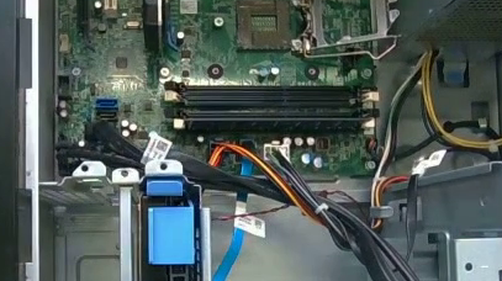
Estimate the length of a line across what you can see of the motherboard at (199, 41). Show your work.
True size ≈ 23.8 cm
Edges: (58, 40), (375, 44)
Size in the image = √((375 - 58)² + (44 - 40)²) = 317 px
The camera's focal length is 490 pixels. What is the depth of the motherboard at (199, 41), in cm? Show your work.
Distance = focal length × true size / size in the image = 490 × 23.8 / 317 = 36.8 cm
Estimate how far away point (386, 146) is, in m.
0.370
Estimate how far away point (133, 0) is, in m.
0.372
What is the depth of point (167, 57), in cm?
37.2
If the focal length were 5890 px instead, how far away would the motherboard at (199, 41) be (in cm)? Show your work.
Distance = focal length × true size / size in the image = 5890 × 23.8 / 317 = 442.2 cm
